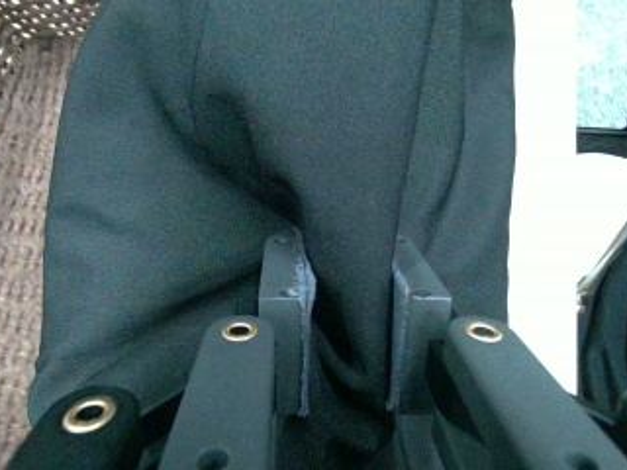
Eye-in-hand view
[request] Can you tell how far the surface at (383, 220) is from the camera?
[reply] 8.5cm
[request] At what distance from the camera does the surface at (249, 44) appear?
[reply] 8.6cm
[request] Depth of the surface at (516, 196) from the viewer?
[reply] 31.6cm
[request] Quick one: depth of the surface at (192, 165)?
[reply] 11.1cm
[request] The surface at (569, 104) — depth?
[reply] 32.7cm
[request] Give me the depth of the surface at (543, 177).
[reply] 31.7cm
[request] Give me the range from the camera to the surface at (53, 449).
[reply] 4.9cm
